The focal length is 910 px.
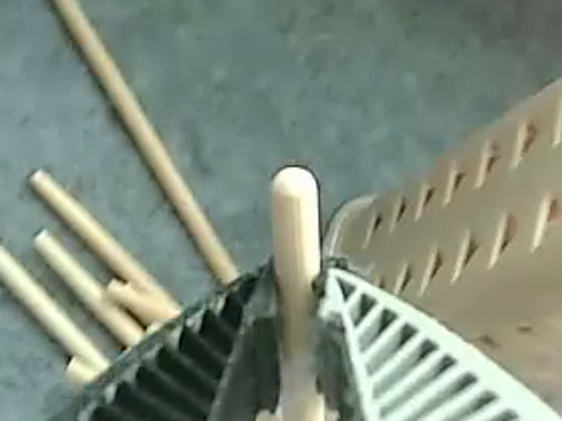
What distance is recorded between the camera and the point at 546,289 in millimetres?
190

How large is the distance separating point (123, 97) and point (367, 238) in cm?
9.0

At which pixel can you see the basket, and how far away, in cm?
(560, 276), 18.6 cm

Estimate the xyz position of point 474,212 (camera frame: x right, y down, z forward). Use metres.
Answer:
(0.050, 0.001, 0.231)

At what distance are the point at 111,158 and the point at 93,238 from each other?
0.03 meters

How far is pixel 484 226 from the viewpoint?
223mm

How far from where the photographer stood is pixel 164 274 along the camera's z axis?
0.29 meters

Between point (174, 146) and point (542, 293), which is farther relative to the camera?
point (174, 146)

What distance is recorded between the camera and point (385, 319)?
0.392 ft

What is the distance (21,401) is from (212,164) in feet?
0.31

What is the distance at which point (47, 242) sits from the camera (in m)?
0.27

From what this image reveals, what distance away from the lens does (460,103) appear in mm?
351

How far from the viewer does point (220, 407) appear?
10.5 centimetres

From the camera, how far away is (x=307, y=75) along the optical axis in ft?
1.07

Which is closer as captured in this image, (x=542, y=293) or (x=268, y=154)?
(x=542, y=293)

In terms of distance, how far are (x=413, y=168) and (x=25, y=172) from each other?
0.14m

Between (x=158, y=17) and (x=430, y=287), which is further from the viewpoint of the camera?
(x=158, y=17)

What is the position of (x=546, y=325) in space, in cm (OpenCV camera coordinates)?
(5.7, 2.5, 19.5)
